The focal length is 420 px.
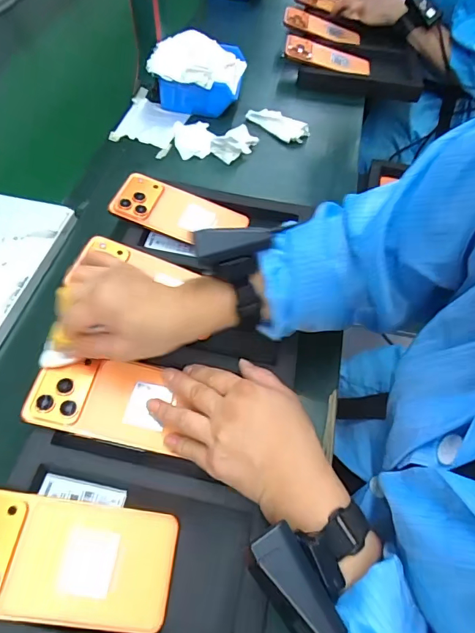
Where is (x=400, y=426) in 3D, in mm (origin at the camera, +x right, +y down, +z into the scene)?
(114, 77, 301)

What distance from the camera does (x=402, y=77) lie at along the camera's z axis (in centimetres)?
83.5

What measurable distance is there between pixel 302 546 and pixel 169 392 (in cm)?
17.5

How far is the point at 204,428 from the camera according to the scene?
340 millimetres

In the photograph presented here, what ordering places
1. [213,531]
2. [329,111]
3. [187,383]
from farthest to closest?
[329,111], [187,383], [213,531]

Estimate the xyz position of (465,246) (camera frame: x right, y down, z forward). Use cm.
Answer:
(15.7, -4.9, 28.6)

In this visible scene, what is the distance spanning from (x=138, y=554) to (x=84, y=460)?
0.278ft

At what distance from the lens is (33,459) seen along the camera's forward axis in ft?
1.172

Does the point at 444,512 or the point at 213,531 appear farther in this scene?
the point at 213,531

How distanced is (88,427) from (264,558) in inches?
7.15

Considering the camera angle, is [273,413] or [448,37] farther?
[448,37]

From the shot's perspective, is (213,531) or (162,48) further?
(162,48)

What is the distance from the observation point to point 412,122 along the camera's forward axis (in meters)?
0.919

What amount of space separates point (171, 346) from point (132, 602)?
18.9cm

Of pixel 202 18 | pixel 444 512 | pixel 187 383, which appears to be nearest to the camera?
pixel 444 512

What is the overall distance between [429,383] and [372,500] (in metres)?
0.190

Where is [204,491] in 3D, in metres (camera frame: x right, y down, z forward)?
(-0.027, 0.141, 0.349)

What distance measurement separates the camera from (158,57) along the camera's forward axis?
608 millimetres

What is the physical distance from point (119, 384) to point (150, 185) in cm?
26.3

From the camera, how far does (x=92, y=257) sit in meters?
0.397

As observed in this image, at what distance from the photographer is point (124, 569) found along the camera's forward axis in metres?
0.324

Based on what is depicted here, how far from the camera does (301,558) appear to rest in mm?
273

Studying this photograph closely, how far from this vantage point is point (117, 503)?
0.358 m
